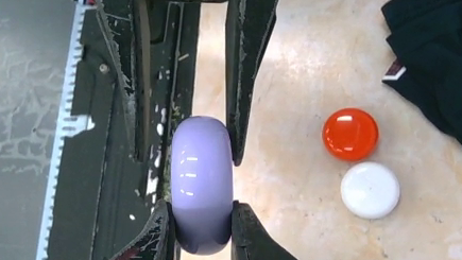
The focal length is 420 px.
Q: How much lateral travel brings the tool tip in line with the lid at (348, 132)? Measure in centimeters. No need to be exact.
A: Right by 12 centimeters.
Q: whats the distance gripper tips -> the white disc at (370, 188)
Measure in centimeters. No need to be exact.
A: 24 centimeters.
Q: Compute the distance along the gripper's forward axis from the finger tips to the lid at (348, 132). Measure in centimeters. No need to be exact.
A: 17 centimeters.
